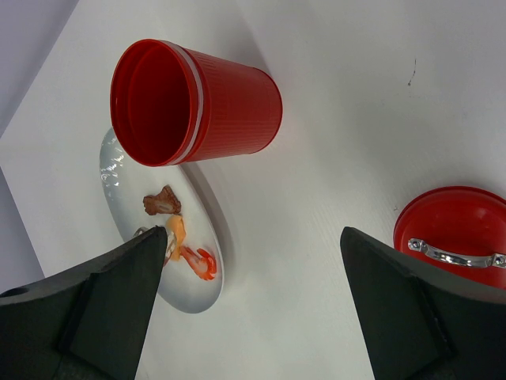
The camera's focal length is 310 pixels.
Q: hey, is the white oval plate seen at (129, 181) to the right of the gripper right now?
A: No
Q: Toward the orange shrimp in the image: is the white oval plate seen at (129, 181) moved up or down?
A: Down
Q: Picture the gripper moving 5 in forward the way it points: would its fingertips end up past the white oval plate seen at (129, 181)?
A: No
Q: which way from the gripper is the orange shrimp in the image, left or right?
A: Left
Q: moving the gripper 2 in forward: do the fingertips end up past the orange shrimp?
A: No
